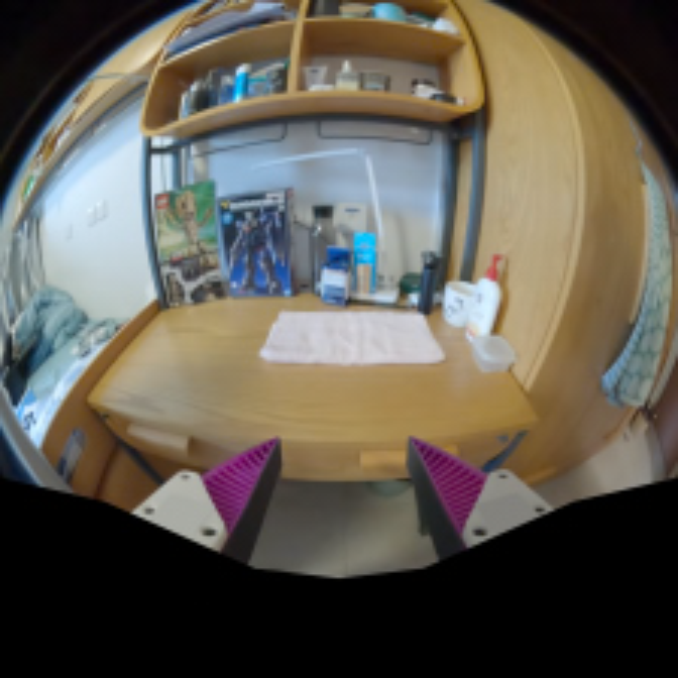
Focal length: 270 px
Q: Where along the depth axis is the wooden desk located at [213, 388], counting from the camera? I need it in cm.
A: 42.7 cm
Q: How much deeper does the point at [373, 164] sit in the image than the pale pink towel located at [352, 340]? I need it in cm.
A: 13.4 cm
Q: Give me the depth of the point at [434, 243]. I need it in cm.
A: 80.9 cm
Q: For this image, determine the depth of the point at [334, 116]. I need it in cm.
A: 49.5 cm
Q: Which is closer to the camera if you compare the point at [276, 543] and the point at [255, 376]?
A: the point at [255, 376]
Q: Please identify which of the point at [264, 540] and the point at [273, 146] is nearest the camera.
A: the point at [273, 146]
